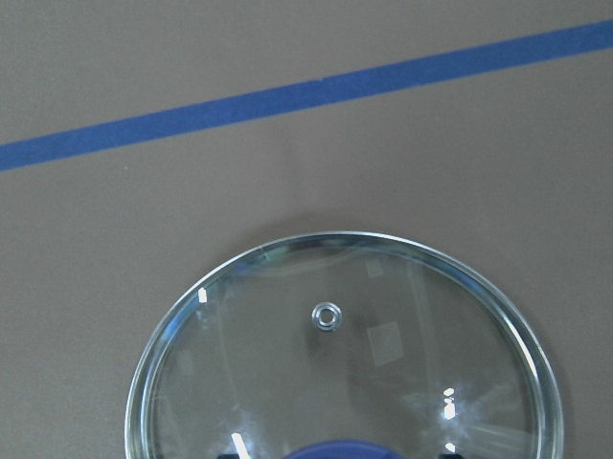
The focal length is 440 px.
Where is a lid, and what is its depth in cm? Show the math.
Position in the image: (354, 339)
Endpoints: (147, 345), (538, 345)
Apparent size = 538 - 147 = 391 px
True size: about 16.1 cm
Depth = focal length * true size / apparent size = 440 * 16.1 / 391 = 18.1 cm
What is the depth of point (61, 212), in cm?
18.0
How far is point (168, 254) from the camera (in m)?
0.181
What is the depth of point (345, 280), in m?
0.180
